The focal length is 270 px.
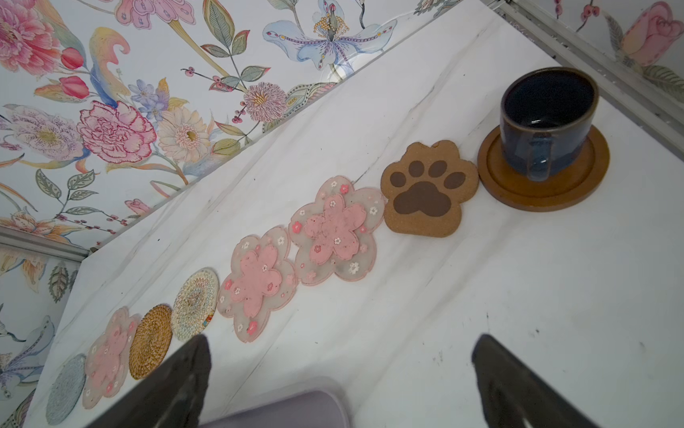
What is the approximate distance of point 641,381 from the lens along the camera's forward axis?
0.656ft

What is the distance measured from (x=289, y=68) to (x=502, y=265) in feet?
1.554

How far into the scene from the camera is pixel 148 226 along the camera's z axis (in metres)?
0.639

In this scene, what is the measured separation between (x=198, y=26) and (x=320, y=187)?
325 mm

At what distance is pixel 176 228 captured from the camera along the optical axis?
0.574 m

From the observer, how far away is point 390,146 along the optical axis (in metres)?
0.384

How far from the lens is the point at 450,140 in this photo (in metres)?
0.342

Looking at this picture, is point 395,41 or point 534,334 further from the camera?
point 395,41

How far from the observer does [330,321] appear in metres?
0.329

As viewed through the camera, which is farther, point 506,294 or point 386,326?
point 386,326

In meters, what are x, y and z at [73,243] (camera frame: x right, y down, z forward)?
(-0.766, 0.079, 0.756)

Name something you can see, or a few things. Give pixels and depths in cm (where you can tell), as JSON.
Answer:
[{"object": "brown disc coaster", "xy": [541, 186]}, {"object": "brown paw", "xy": [425, 188], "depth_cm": 32.6}, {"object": "small navy cup", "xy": [546, 123]}]

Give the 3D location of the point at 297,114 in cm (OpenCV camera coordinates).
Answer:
(-8.9, -18.8, 52.5)

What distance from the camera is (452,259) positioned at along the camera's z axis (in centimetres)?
28.9

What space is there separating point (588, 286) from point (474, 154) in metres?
0.159

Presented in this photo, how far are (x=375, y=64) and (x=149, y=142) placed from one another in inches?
19.63

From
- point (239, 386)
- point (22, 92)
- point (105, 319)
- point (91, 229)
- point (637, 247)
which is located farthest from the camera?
point (91, 229)

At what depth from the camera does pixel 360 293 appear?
1.060 ft
